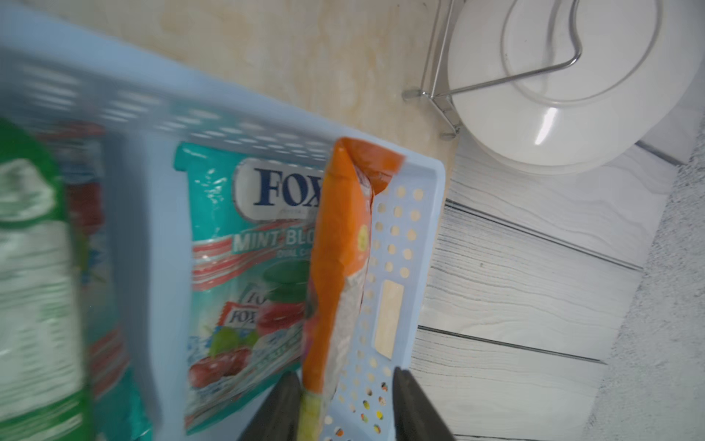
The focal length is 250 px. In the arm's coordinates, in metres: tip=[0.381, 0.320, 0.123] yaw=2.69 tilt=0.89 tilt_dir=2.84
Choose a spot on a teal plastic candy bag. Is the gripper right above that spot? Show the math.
Teal plastic candy bag: pixel (243, 267)
Spot straight below the gripper: (243, 296)
Gap right in the image ≈ 0.002 m
Gap up in the image ≈ 0.017 m
Image right, in the arm's axes = (cos(yaw), sin(yaw)) = (cos(2.69), sin(2.69)) = (-0.900, 0.436)
Image up, in the arm's axes = (-sin(yaw), cos(yaw)) = (-0.436, -0.900)
Move = gap right × image right + gap up × image up = 0.002 × (-0.900, 0.436) + 0.017 × (-0.436, -0.900) = (-0.009, -0.014) m
Goal = tip + move = (0.381, 0.320) + (-0.009, -0.014) = (0.372, 0.306) m
Distance to move = √((-0.009)² + (-0.014)²) = 0.017 m
Lined up (within 0.02 m)? 0.017 < 0.02, so yes
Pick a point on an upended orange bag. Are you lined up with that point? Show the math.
Upended orange bag: pixel (339, 248)
Spot straight below the gripper: (243, 296)
Gap right in the image ≈ -0.003 m
Gap up in the image ≈ 0.050 m
Image right, in the arm's axes = (cos(yaw), sin(yaw)) = (cos(2.69), sin(2.69)) = (-0.900, 0.436)
Image up, in the arm's axes = (-sin(yaw), cos(yaw)) = (-0.436, -0.900)
Move = gap right × image right + gap up × image up = -0.003 × (-0.900, 0.436) + 0.050 × (-0.436, -0.900) = (-0.019, -0.046) m
Goal = tip + move = (0.381, 0.320) + (-0.019, -0.046) = (0.362, 0.274) m
Distance to move = √((-0.019)² + (-0.046)²) = 0.050 m
Lined up (within 0.02 m)? 0.050 ≥ 0.02, so no
